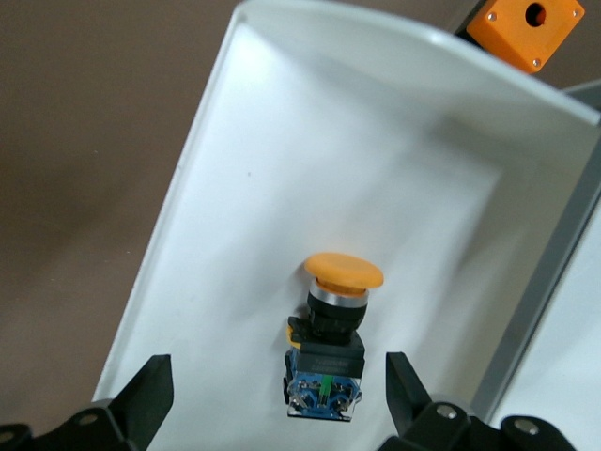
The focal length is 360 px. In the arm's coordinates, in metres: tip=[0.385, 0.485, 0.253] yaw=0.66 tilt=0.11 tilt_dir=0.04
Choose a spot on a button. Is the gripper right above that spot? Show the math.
Button: pixel (331, 339)
Where the gripper would land: (276, 321)
Error right in the image ≈ 0.026 m
Error up in the image ≈ 0.001 m
Image right, in the arm's axes = (cos(yaw), sin(yaw)) = (cos(0.66), sin(0.66)) = (0.790, 0.613)
Image up, in the arm's axes = (-sin(yaw), cos(yaw)) = (-0.613, 0.790)
Move = error right × image right + error up × image up = 0.026 × (0.790, 0.613) + 0.001 × (-0.613, 0.790) = (0.020, 0.017) m
Goal = tip + move = (0.385, 0.485) + (0.020, 0.017) = (0.405, 0.502) m
Distance to move = √(0.020² + 0.017²) = 0.026 m
Lined up (within 0.02 m)? 0.026 ≥ 0.02, so no
